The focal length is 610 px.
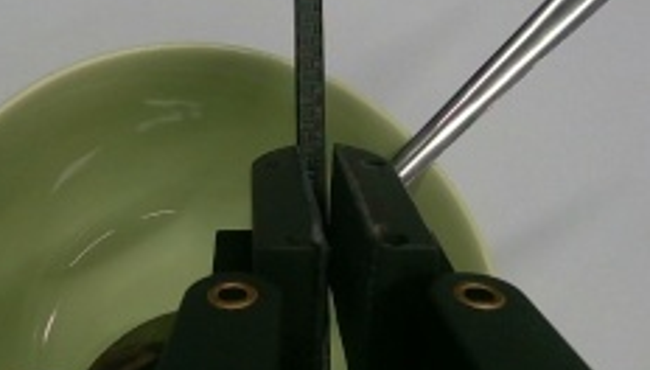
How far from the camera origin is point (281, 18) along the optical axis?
0.240m

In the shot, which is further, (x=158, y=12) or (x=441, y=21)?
(x=441, y=21)

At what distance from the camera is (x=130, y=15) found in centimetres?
21.6

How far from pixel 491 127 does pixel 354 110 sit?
0.399 feet

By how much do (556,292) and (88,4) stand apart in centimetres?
20.1

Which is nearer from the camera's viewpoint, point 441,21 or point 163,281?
point 163,281

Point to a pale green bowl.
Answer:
[49, 228]

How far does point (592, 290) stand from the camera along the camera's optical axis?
238 millimetres

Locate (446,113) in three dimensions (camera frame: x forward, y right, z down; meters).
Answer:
(0.145, 0.028, -0.017)

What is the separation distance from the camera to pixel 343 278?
3.56 inches

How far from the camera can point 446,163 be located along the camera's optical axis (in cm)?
23.9

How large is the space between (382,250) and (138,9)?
17.7 centimetres

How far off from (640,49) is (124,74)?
26.8cm

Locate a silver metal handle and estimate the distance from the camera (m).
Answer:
(547, 18), 0.142 m

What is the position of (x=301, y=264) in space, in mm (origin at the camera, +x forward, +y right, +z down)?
(79, -3, 10)

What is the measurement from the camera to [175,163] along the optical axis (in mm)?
159

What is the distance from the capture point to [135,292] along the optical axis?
165 millimetres

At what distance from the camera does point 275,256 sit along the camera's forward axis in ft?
0.257

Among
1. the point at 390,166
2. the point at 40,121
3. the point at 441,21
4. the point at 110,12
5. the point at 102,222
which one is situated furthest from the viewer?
the point at 441,21
